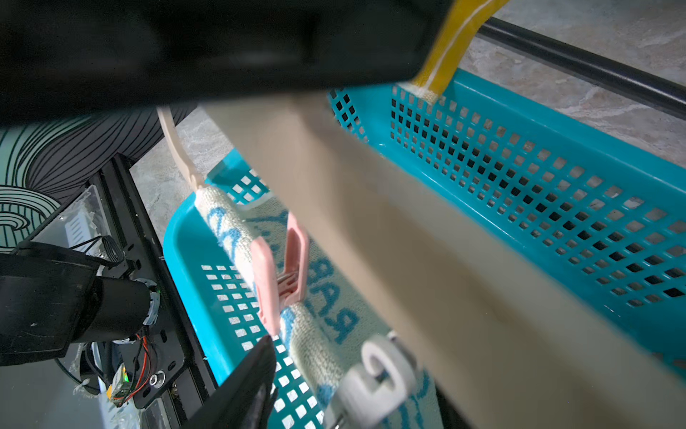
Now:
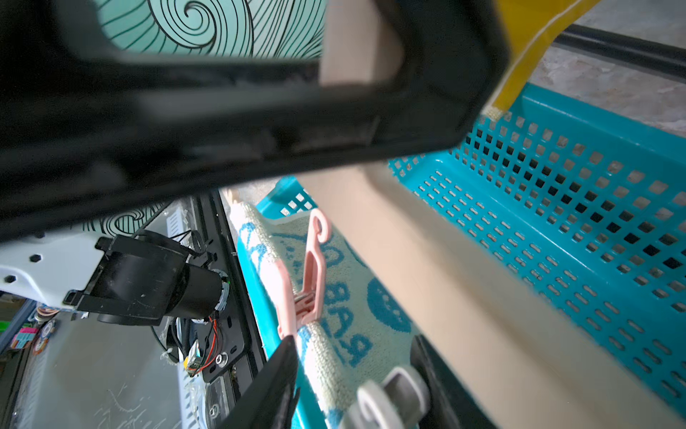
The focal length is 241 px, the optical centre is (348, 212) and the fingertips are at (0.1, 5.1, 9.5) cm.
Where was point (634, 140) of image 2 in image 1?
[543, 122]
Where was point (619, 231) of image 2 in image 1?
[532, 201]
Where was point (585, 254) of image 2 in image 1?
[507, 224]
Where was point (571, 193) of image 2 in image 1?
[496, 171]
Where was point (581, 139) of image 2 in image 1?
[502, 122]
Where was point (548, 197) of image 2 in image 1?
[478, 176]
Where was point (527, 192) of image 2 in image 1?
[460, 172]
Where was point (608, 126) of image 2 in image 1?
[523, 110]
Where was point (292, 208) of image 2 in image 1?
[239, 194]
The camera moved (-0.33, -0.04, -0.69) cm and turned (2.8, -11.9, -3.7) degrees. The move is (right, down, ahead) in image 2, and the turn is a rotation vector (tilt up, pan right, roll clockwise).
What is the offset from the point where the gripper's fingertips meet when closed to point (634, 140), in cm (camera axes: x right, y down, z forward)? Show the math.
Same point in image 1: (543, 122)
Lens distortion: small, but non-square pixels can throw off triangulation
Depth by eye ≈ 13.7 cm
Right of the camera ≈ 16.3 cm
Down from the camera ≈ -3.8 cm
Offset = (right, down, depth) - fingertips = (16.3, -3.8, 13.7) - (0.1, 5.1, 9.5) = (16.2, -8.9, 4.2) cm
Between the fingers? no
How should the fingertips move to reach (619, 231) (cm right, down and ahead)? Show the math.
Same point in image 1: (532, 201)
Lens distortion: small
With the camera's turn undone = (532, 201) rotated by (-2.8, 11.9, 3.7) degrees = (628, 228)
Disparity in x = 628 - 619 = 9 px, too small to triangulate
Depth by eye ≈ 16.9 cm
Right of the camera = (x - centre x) · depth / focal length = (619 - 348) · 16.9 / 241 = 19.0 cm
Down from the camera = (y - centre y) · depth / focal length = (231 - 212) · 16.9 / 241 = 1.3 cm
Offset = (right, down, depth) - fingertips = (19.0, 1.3, 16.9) - (0.1, 5.1, 9.5) = (18.9, -3.8, 7.4) cm
Between the fingers? no
